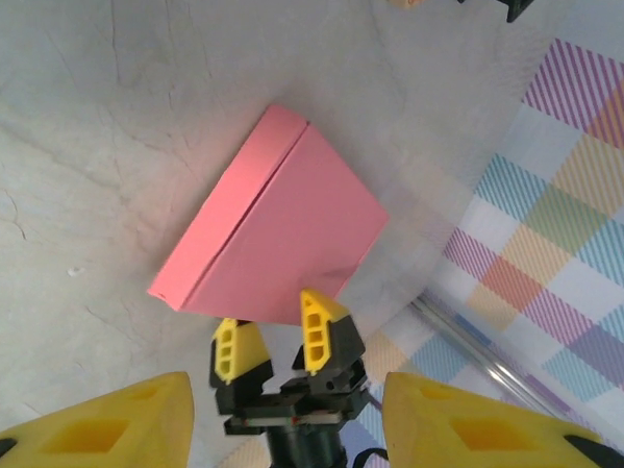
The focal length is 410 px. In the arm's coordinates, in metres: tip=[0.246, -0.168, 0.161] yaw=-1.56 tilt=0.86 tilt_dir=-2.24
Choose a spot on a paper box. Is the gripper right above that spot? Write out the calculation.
Paper box: at (280, 219)
Spot straight below the gripper: (37, 107)
Gap right in the picture ≈ 0.086 m
Gap up in the picture ≈ -0.104 m
Picture right, in the arm's axes = (cos(yaw), sin(yaw)) = (cos(-1.56), sin(-1.56)) = (0.011, -1.000)
Picture up, in the arm's axes = (-sin(yaw), cos(yaw)) = (1.000, 0.011)
Move = gap right * picture right + gap up * picture up = 0.086 * (0.011, -1.000) + (-0.104) * (1.000, 0.011) = (-0.103, -0.087) m
Target = tip + move = (0.246, -0.168) + (-0.103, -0.087) = (0.143, -0.255) m
Length of the move = sqrt((-0.103)^2 + (-0.087)^2) = 0.135 m
Lined up (within 0.02 m)? 0.135 >= 0.02, so no
